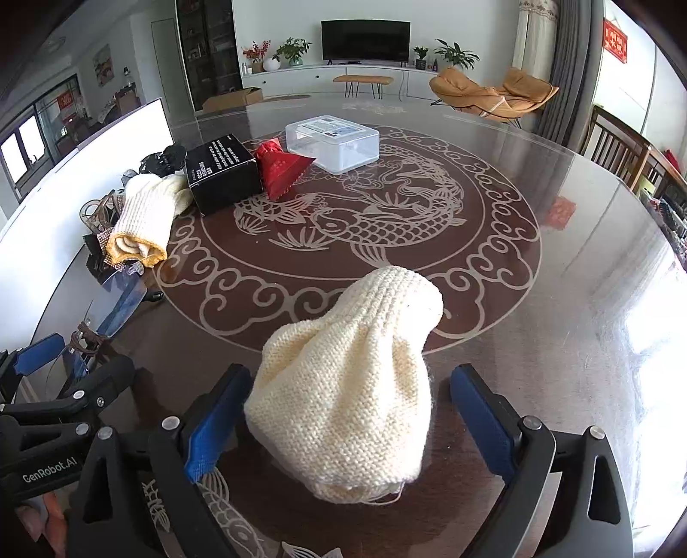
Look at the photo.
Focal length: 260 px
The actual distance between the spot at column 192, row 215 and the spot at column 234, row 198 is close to 5 centimeters.
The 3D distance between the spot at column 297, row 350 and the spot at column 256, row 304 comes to 7 centimeters.
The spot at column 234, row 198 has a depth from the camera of 20 centimeters.
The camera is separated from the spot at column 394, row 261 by 17 centimeters.
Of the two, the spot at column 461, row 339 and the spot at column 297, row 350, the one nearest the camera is the spot at column 297, row 350.
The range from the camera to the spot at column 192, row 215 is 20 centimeters.
